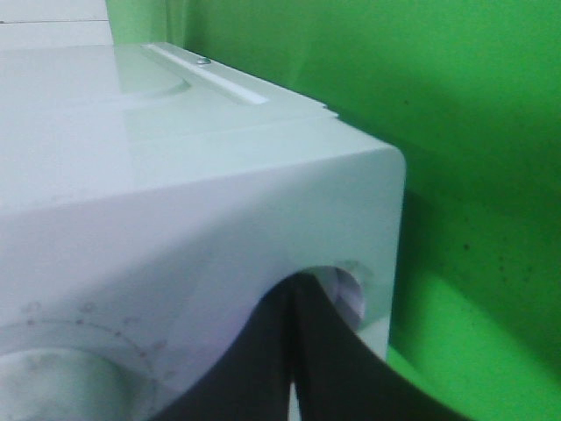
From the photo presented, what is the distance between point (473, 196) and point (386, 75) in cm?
4.5

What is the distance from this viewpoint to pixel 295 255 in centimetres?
10.6

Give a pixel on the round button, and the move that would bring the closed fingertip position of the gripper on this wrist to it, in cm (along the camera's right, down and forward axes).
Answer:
(348, 294), offset (1.9, -0.3, 0.2)

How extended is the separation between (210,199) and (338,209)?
0.109 ft

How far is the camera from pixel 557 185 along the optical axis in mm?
90

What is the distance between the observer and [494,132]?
4.04 inches

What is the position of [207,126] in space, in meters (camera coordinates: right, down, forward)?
(-0.020, -0.019, 0.122)

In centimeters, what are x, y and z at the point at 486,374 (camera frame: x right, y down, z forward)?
(5.4, 4.7, 11.7)

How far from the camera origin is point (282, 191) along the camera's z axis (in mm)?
99

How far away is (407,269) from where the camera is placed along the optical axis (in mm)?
136

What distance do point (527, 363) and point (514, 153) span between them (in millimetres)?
50

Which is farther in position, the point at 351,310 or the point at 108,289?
the point at 351,310

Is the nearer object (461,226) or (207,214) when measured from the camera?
(207,214)

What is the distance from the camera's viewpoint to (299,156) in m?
0.103

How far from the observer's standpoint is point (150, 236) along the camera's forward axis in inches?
3.46

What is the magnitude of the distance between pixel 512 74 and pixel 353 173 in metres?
0.041

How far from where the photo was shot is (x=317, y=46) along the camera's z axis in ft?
0.525

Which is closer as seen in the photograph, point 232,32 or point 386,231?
point 386,231
